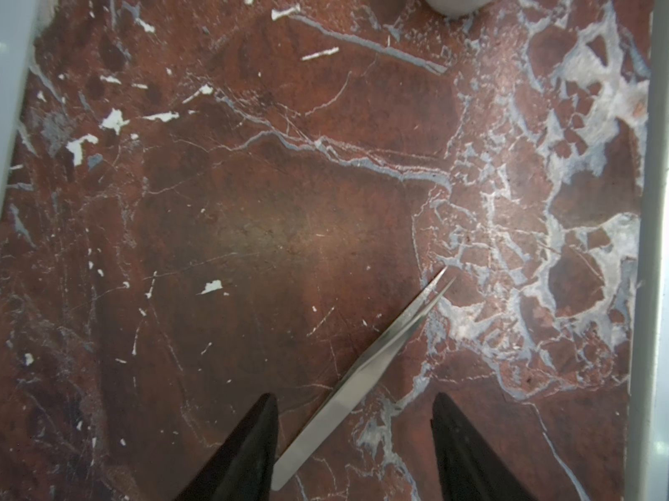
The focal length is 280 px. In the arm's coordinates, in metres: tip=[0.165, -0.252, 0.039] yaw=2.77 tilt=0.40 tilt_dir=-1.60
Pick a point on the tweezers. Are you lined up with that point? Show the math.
Tweezers: pixel (373, 360)
Going straight down, the gripper lands at: (363, 363)
Gap right in the image: about 0.004 m
Gap up in the image: about 0.001 m
Image right, in the arm's axes = (cos(yaw), sin(yaw)) = (cos(2.77), sin(2.77)) = (-0.932, 0.363)
Image up, in the arm's axes = (-sin(yaw), cos(yaw)) = (-0.363, -0.932)
Move = gap right * image right + gap up * image up = 0.004 * (-0.932, 0.363) + 0.001 * (-0.363, -0.932) = (-0.004, 0.001) m
Target = tip + move = (0.165, -0.252) + (-0.004, 0.001) = (0.161, -0.251) m
Distance to move = sqrt((-0.004)^2 + 0.001^2) = 0.004 m
Lined up (within 0.02 m)? 0.004 < 0.02, so yes
